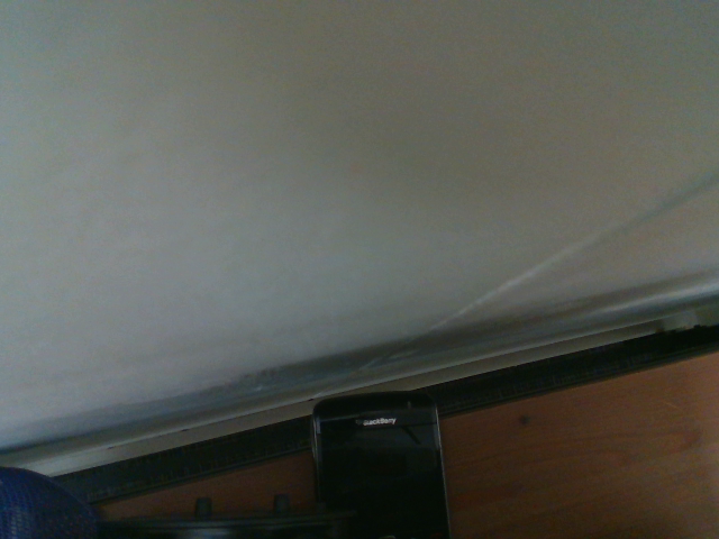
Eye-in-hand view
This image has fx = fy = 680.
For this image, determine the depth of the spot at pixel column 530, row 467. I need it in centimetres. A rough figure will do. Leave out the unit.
32
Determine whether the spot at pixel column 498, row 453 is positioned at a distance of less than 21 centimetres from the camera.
No.
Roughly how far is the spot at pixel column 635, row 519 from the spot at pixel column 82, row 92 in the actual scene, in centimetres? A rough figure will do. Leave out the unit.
31
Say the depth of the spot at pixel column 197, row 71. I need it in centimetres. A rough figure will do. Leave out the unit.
27
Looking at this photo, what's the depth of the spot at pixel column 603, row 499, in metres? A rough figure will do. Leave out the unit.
0.32
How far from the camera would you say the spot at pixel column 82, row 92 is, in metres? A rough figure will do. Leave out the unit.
0.26
